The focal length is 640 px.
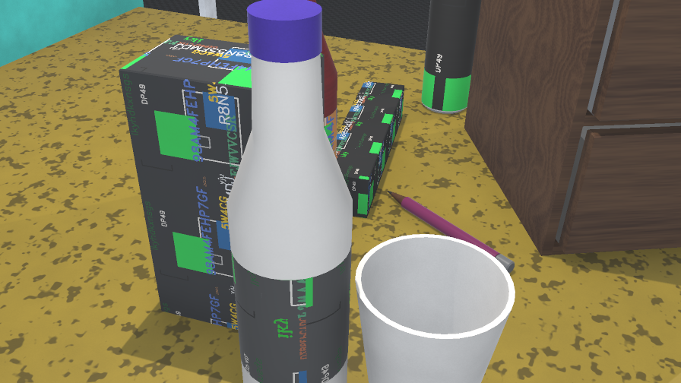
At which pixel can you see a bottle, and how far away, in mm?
(289,210), 280 mm

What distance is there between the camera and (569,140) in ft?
1.46

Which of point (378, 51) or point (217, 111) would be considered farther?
point (378, 51)

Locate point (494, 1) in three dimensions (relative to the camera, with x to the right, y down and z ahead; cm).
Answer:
(13.7, -16.9, 57.6)

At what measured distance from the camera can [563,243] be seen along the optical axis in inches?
19.19

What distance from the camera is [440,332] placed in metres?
0.39

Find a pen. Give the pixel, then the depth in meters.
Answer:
[448,227], 0.513 meters

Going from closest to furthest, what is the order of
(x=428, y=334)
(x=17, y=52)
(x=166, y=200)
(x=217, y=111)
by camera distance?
(x=428, y=334), (x=217, y=111), (x=166, y=200), (x=17, y=52)

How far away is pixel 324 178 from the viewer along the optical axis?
28.4 cm

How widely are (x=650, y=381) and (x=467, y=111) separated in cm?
34.1

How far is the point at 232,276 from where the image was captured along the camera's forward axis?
1.318 ft

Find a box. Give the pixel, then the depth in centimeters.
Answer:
(369,140), 57.1 centimeters

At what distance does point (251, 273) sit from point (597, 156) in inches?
10.48

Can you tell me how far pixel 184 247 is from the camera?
1.316 feet

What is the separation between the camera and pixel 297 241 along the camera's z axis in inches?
11.18

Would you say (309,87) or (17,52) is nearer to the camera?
(309,87)

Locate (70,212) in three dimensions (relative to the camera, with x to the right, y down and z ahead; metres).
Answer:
(-0.226, 0.017, 0.538)

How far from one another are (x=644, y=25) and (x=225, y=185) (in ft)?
0.89

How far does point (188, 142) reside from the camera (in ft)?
1.17

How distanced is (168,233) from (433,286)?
0.17 m
